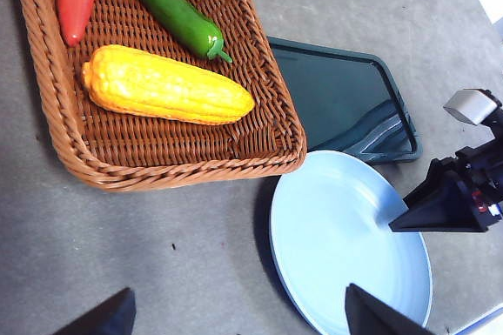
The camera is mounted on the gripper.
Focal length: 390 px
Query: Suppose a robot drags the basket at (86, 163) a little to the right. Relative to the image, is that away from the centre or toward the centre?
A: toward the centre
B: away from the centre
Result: A
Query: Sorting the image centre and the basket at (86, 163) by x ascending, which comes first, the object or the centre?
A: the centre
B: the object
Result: B
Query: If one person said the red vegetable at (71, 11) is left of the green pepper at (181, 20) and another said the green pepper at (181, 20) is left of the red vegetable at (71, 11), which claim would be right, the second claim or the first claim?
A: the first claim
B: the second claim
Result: A
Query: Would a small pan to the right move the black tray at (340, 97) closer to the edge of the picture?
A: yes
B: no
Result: B
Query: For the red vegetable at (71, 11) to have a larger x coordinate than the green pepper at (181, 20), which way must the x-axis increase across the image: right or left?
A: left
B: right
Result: A
